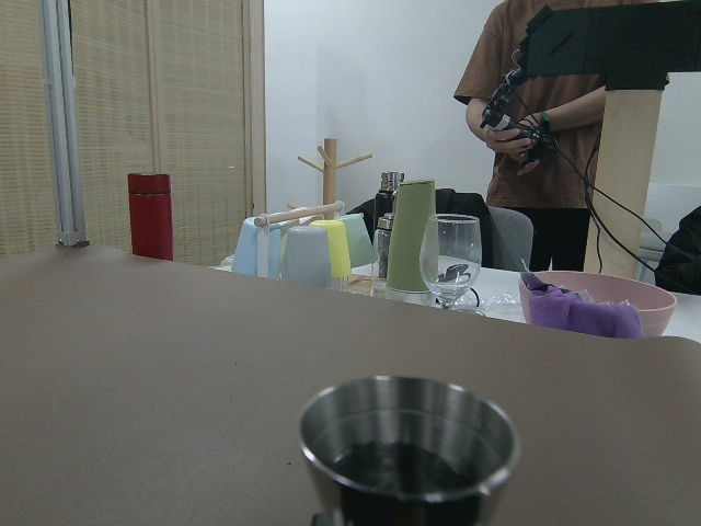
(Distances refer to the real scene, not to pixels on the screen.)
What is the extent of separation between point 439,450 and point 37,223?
1.300 meters

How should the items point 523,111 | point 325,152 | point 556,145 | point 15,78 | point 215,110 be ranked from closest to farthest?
point 325,152 → point 15,78 → point 556,145 → point 523,111 → point 215,110

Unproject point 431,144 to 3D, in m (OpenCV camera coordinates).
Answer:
(0.390, -0.596, 2.493)

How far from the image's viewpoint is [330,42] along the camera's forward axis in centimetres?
257.6

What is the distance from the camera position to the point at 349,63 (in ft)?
8.398

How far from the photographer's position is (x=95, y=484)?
0.264m

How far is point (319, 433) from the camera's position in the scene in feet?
0.736

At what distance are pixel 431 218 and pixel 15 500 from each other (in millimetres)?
487

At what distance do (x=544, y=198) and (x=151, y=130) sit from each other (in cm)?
121.5

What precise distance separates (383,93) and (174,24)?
1.173 meters

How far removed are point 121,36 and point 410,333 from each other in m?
1.366

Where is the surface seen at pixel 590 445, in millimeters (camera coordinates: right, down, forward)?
(147, 110, 312)

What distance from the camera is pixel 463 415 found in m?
0.235

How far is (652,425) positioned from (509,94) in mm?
1013

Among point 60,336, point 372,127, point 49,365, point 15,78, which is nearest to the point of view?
point 49,365

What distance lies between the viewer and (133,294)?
589 mm

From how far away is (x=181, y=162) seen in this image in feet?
5.627

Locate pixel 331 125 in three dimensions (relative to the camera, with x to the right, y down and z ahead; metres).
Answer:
(-0.104, -0.735, 2.669)

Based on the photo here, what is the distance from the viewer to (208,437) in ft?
1.018

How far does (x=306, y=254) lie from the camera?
0.709 meters

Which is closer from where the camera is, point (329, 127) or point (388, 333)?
point (388, 333)

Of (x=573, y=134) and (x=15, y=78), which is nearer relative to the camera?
(x=15, y=78)

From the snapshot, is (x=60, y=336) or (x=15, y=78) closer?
(x=60, y=336)
